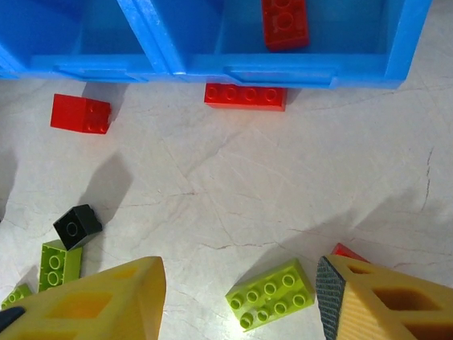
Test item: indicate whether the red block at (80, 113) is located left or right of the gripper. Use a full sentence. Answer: The red block at (80, 113) is positioned to the gripper's left.
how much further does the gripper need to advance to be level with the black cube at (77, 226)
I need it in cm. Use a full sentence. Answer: For the fingertips to be even with the black cube at (77, 226), the arm must advance 16.6 cm.
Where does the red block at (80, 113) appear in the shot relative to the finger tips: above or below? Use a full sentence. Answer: In the shot, the red block at (80, 113) is above the finger tips.
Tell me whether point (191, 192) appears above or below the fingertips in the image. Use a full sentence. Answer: Point (191, 192) appears above the fingertips in the image.
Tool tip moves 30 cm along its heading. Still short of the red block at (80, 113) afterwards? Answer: no
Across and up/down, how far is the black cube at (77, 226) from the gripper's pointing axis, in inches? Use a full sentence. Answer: The gripper should go 6.0 in to the left and 4.7 in down.
